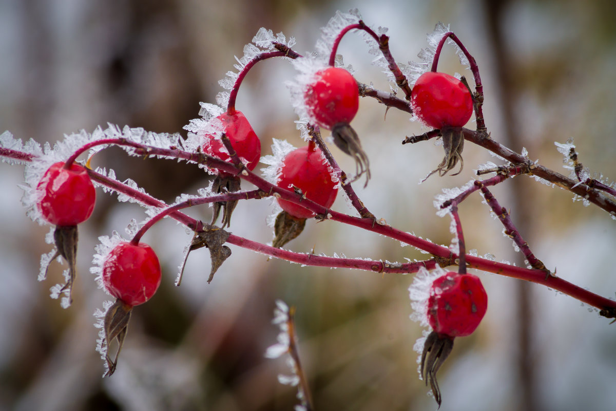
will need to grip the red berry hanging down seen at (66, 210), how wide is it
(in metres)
I'd estimate 0.010 m.
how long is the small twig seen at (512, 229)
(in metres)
Maybe 0.027 m.
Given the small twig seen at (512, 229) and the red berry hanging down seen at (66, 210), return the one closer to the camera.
The red berry hanging down is closer.
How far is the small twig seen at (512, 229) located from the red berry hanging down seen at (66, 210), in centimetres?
That's roughly 9.8 cm.
